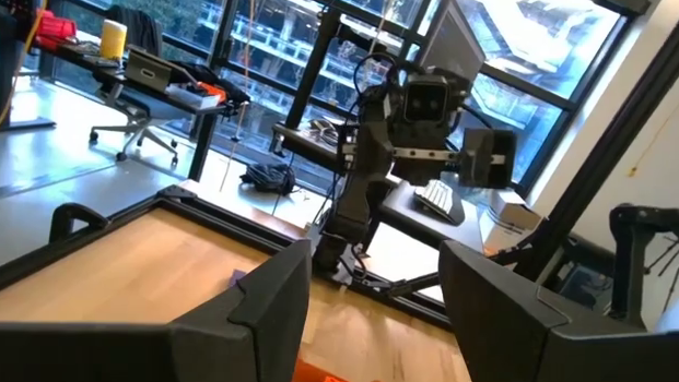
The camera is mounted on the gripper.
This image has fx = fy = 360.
> What is the depth value of pixel (x=154, y=243)? (in m) Leave out the unit.
0.631
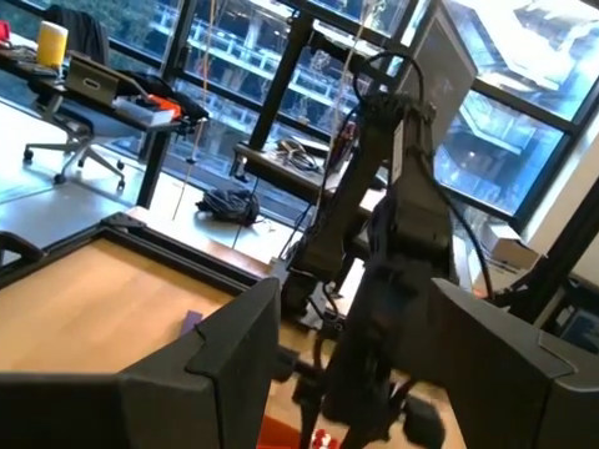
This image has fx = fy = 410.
> What is the depth value of pixel (x=73, y=173)? (in m) Leave out the unit.
3.129
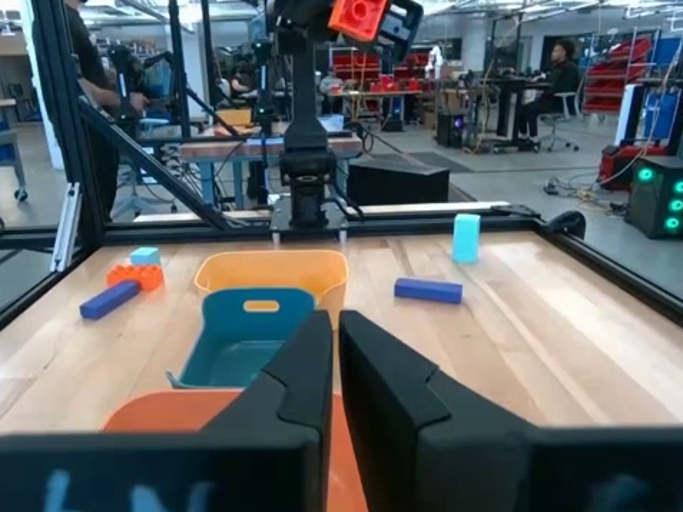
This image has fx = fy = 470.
> What is the depth value of pixel (x=554, y=178)? (in m) Leave out the unit.
4.603
